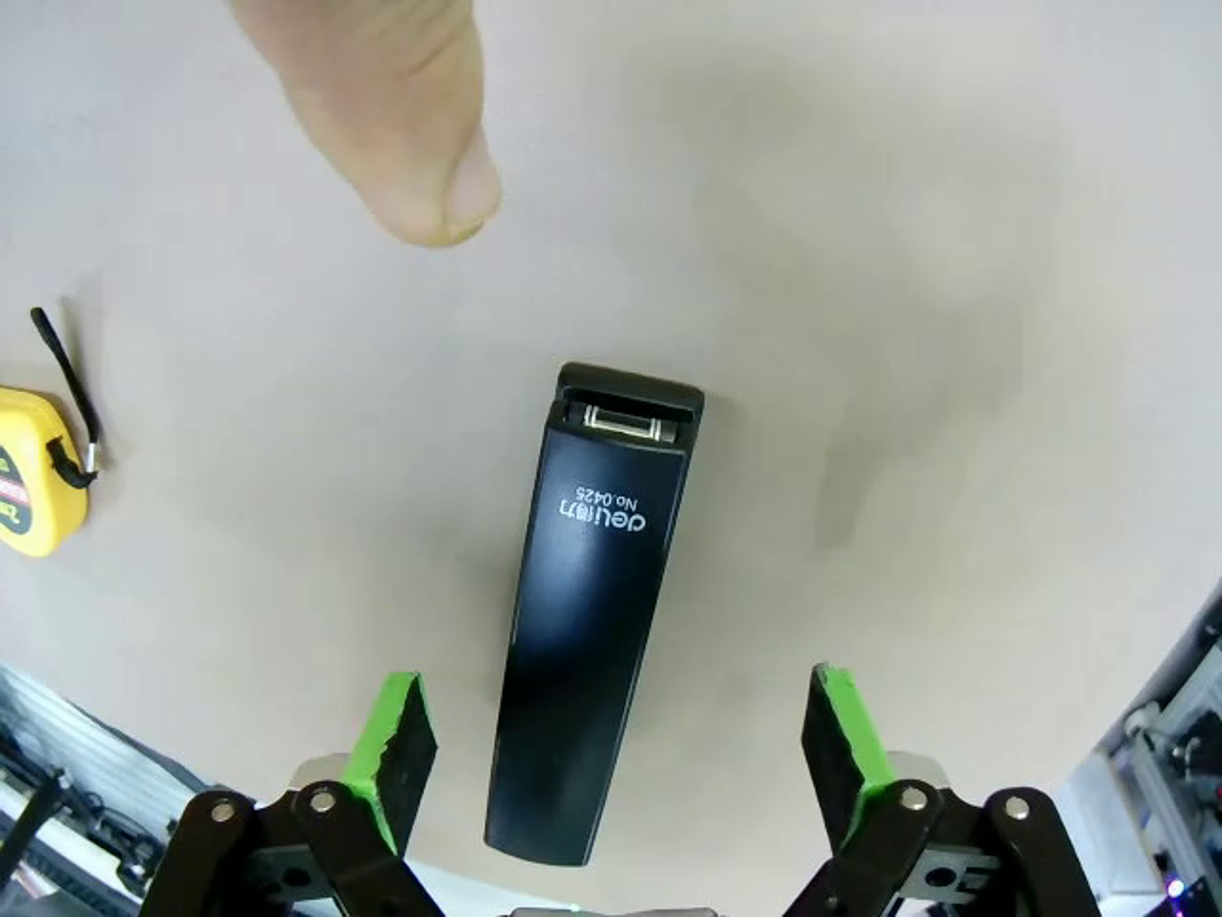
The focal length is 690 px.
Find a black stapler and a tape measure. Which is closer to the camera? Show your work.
Black stapler: pixel (594, 631), depth ≈ 13.3 cm
Tape measure: pixel (33, 499), depth ≈ 17.0 cm
Depths: 13.3 < 17.0
Closer to the camera: black stapler
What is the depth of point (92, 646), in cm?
23.3
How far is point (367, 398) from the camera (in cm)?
16.4
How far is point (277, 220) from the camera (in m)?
0.145
